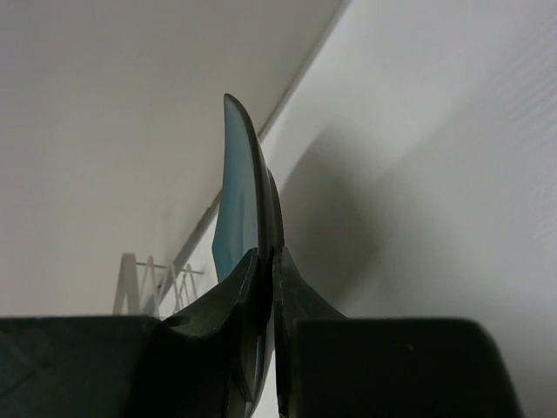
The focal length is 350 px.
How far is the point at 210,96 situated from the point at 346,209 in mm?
212

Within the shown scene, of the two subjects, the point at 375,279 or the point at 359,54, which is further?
the point at 359,54

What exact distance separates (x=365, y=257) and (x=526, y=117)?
120 mm

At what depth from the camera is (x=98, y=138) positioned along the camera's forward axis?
395mm

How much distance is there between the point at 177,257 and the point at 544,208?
641 mm

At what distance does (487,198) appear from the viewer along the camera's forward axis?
0.530 ft

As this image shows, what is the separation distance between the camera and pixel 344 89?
0.268 meters

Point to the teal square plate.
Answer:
(239, 200)

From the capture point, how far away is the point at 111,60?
31.7cm

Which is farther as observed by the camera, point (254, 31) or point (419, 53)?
point (254, 31)

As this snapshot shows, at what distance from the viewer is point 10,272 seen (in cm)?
63.5

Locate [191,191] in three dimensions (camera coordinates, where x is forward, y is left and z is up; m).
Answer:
(0.516, 0.132, 0.031)

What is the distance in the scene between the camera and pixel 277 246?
0.487ft

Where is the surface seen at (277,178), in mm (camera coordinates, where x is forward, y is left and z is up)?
(351, 3, 33)

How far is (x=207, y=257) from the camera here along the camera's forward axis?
0.520 meters

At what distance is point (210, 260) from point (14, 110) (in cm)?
29.3

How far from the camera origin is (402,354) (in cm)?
3.1

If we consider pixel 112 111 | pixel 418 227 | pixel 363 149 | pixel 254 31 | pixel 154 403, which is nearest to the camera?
pixel 154 403
